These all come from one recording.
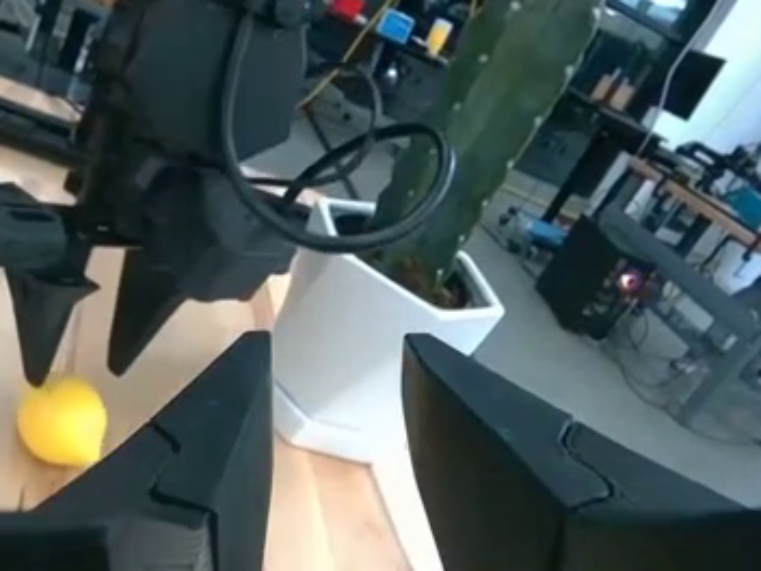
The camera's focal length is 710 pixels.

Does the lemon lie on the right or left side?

Left

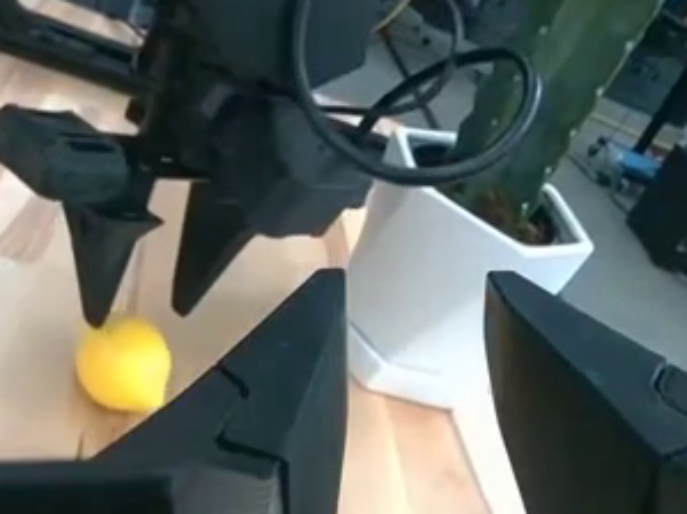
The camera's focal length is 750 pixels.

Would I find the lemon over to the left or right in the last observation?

Left

